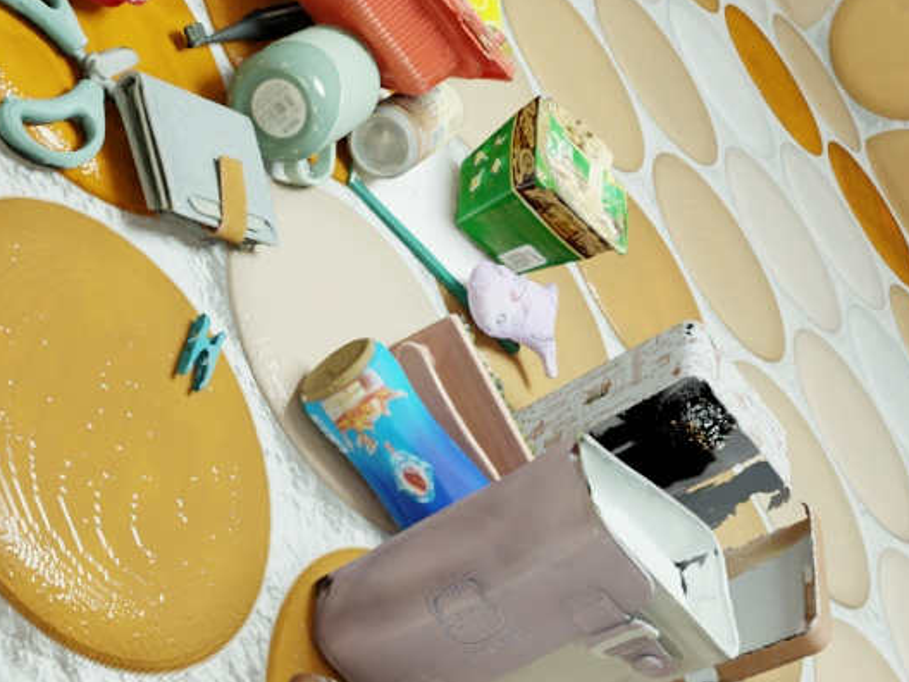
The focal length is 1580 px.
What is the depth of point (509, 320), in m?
1.226
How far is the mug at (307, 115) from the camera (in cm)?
113.2
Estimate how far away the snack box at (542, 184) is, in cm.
130.0
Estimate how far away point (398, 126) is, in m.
1.216
